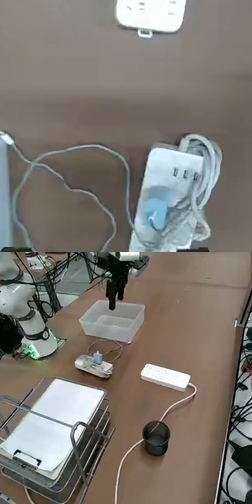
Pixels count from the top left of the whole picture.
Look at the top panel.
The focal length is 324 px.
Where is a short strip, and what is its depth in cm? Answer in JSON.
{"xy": [182, 177], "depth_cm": 43.9}
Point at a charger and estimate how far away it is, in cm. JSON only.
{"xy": [151, 211], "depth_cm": 41.9}
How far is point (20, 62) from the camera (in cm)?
40.7
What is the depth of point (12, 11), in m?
0.386
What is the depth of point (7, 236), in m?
0.490
